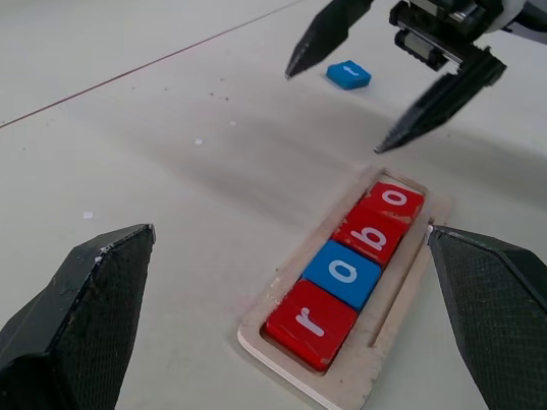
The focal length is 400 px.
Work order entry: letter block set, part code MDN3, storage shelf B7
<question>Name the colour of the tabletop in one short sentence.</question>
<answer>The tabletop is white.</answer>
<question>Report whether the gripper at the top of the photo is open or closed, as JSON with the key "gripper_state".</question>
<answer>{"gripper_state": "open"}</answer>
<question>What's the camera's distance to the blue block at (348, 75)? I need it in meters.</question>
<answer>0.357</answer>
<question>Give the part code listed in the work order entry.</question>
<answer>MDN3</answer>
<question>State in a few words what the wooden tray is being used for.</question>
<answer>Holding letter blocks in a row</answer>
